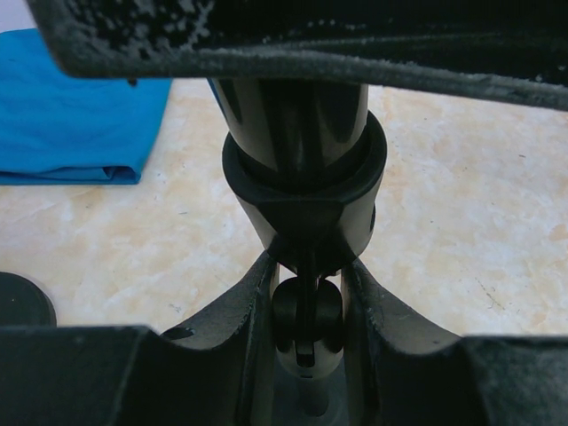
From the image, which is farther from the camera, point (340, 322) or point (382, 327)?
point (340, 322)

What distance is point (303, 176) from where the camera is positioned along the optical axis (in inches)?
3.22

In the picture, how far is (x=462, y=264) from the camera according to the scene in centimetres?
31.6

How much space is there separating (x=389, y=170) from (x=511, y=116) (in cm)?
20.1

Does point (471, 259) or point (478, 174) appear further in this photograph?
point (478, 174)

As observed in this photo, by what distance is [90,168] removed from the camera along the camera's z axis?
35.5cm

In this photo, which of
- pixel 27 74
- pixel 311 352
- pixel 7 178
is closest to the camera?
pixel 311 352

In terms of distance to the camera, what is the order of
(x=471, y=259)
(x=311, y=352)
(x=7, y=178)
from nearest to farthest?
(x=311, y=352) → (x=471, y=259) → (x=7, y=178)

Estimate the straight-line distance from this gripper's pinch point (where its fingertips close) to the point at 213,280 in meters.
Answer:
0.17

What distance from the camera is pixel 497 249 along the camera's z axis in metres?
0.33

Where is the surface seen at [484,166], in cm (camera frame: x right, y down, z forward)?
(21.4, -5.0, 39.5)

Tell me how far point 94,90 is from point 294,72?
445 mm

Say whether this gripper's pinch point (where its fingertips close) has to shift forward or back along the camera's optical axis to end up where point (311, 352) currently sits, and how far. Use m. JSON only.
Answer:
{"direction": "back", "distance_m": 0.032}

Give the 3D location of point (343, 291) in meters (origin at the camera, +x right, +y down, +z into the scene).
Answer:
(0.020, 0.026, 0.125)

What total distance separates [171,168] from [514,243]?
1.080 ft

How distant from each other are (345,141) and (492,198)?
0.35m

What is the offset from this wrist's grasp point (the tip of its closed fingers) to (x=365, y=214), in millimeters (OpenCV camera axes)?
(11, -19, -49)

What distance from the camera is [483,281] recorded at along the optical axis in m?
0.30

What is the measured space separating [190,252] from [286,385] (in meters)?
0.13

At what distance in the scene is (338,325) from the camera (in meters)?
0.12

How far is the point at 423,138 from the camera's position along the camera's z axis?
421 millimetres

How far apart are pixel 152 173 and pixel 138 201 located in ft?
0.12

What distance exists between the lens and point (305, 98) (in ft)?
0.21

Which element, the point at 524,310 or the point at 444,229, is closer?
the point at 524,310

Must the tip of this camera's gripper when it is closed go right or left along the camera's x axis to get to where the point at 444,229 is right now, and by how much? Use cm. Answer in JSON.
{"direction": "right", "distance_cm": 13.6}

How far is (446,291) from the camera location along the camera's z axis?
29.9 centimetres

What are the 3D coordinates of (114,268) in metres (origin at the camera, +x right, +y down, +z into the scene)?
(-0.132, 0.044, 0.310)
